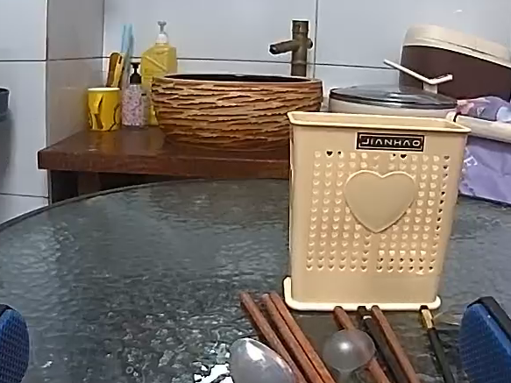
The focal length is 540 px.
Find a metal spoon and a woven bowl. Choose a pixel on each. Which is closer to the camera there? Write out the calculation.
Metal spoon: at (263, 378), depth ≈ 30.5 cm
Woven bowl: at (229, 112), depth ≈ 105.8 cm
Depths: 30.5 < 105.8
Closer to the camera: metal spoon
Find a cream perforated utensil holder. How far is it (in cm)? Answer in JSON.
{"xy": [375, 183], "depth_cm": 40.3}
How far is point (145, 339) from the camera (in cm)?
37.2
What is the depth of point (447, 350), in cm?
36.1
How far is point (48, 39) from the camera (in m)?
1.08
